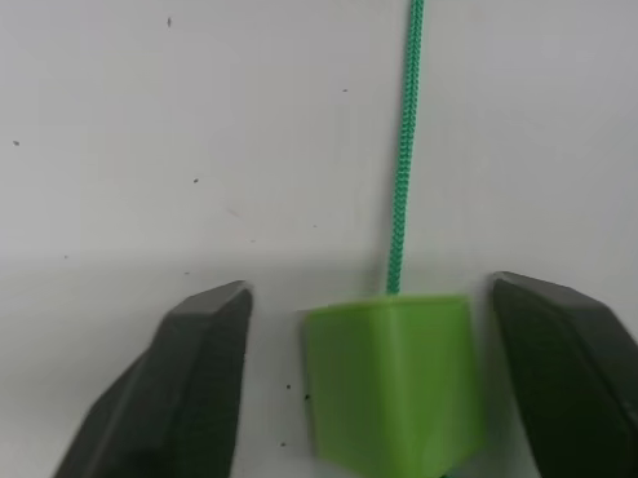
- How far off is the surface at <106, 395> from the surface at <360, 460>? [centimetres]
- ~4 cm
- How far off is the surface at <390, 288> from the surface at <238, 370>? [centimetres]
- ~4 cm
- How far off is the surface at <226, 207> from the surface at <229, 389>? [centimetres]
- ~5 cm
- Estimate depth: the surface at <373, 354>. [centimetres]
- ~8 cm
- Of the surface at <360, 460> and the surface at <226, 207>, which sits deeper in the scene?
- the surface at <226, 207>
